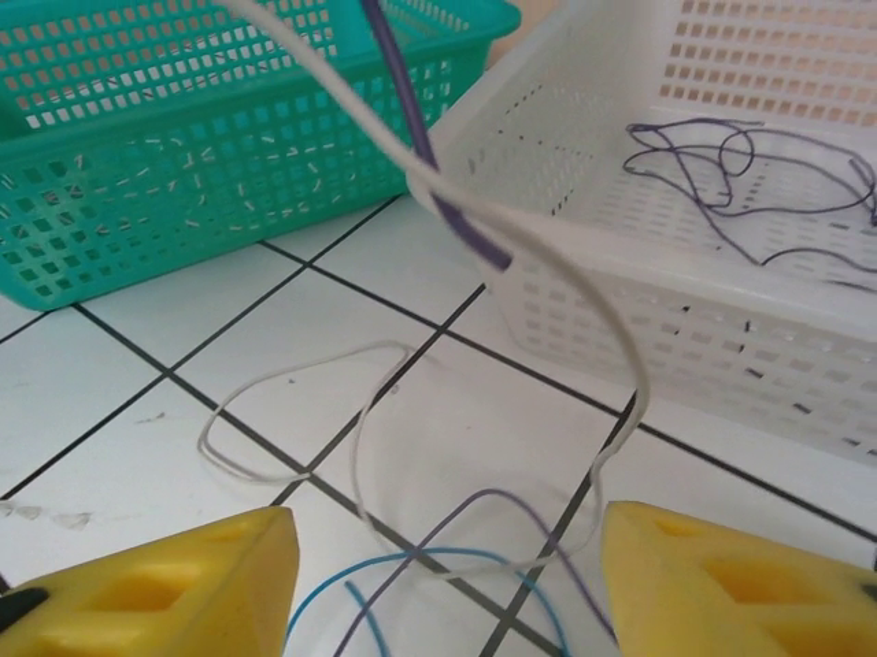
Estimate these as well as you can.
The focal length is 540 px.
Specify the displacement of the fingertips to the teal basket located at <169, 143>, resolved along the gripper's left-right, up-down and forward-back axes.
Left: 13cm, up: 4cm, forward: 20cm
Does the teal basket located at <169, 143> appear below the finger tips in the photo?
No
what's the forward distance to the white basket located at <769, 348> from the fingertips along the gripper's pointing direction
~9cm
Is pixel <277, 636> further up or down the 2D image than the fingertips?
Down
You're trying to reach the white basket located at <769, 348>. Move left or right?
Right
